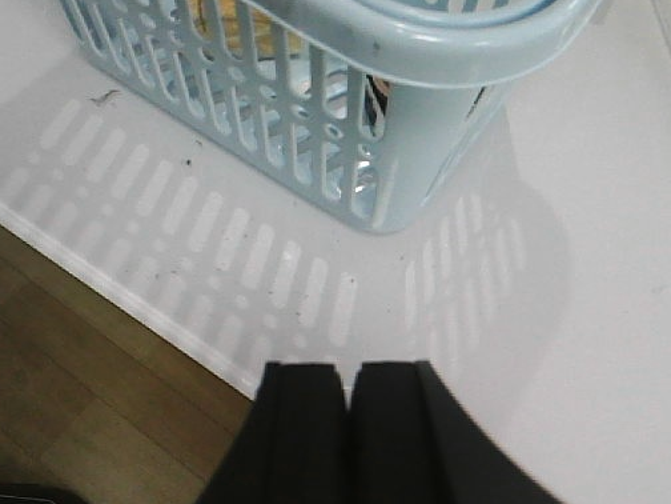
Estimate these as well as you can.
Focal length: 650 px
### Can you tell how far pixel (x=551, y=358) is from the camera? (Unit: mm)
It's roughly 361 mm from the lens.

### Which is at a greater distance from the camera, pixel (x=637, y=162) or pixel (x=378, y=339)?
Probably pixel (x=637, y=162).

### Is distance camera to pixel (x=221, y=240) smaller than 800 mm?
yep

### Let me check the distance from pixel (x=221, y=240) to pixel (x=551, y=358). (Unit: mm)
roughly 196 mm

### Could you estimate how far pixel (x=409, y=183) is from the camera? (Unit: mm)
Estimated at 321 mm.

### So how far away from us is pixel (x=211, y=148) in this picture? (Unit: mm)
I'd estimate 407 mm.

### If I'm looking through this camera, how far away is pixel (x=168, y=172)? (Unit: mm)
Somewhere near 398 mm.

